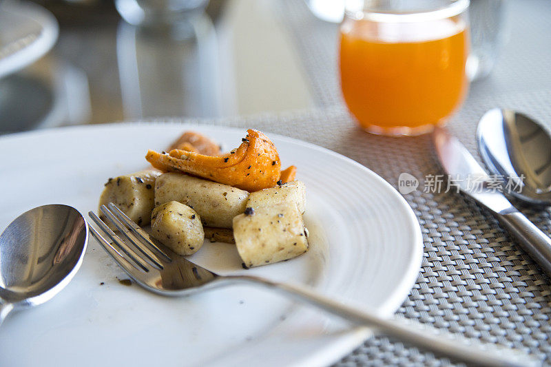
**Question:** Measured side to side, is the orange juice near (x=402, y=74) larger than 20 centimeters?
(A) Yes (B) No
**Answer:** (B) No

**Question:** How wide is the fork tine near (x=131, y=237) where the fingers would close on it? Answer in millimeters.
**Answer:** 3 millimeters

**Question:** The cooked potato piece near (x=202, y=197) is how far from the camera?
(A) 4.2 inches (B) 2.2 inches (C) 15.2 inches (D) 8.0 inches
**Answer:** (C) 15.2 inches

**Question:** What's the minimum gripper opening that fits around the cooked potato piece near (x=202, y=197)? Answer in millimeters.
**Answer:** 20 millimeters

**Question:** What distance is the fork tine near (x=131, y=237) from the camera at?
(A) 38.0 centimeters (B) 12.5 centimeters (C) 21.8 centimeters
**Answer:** (A) 38.0 centimeters

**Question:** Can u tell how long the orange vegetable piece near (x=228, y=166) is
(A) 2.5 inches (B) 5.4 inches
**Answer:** (A) 2.5 inches

